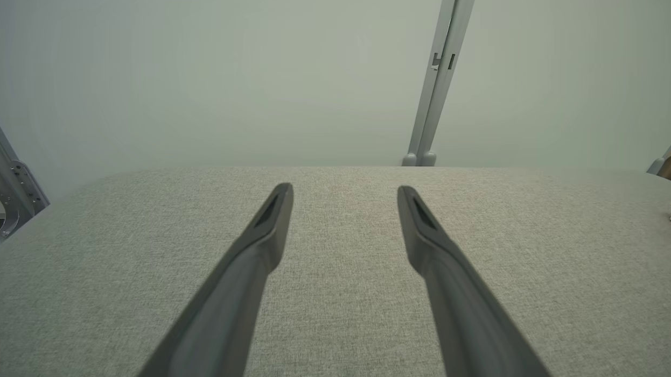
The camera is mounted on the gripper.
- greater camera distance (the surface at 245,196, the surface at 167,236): The surface at 245,196
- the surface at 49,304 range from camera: 174 mm
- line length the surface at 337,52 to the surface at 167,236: 410 mm
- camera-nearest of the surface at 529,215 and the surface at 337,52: The surface at 529,215
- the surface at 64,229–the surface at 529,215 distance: 461 mm
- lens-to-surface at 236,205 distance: 268 mm
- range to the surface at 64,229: 232 mm
